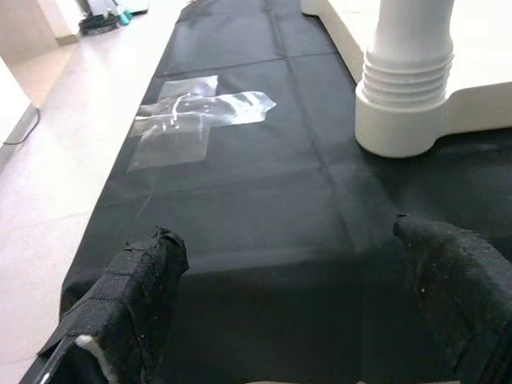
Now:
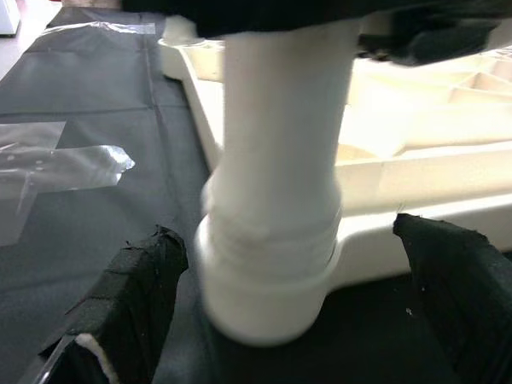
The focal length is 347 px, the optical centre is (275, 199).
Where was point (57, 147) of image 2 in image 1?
[216, 94]
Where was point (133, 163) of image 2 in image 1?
[274, 103]
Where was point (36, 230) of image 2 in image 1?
[215, 151]
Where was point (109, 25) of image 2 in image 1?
out of view
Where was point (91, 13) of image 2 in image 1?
out of view
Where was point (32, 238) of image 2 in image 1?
[213, 156]
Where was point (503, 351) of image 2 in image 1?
on the gripper
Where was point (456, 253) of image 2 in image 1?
on the gripper
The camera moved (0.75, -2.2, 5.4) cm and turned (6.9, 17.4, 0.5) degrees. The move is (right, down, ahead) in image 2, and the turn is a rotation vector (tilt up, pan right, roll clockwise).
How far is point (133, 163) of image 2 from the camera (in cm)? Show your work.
Same point in image 1: (274, 103)
Lens distortion: small
Without the rotation = (274, 103) rotated by (-6.9, -17.4, -0.5) degrees = (166, 144)
Disparity in x = 166 - 133 = 33 px
Pixels from centre = 166 - 275 = -109 px
Depth = (focal length * move right - pixels from centre * move ahead) / disparity = (347 * 0.75 - (-109) * 5.4) / 33 = (260.25 - (-588.6)) / 33 = 848.85 / 33 = 25.7 cm
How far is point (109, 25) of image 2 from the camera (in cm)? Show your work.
Same point in image 1: out of view, so can't triangulate
Estimated depth ~ 52.7 cm
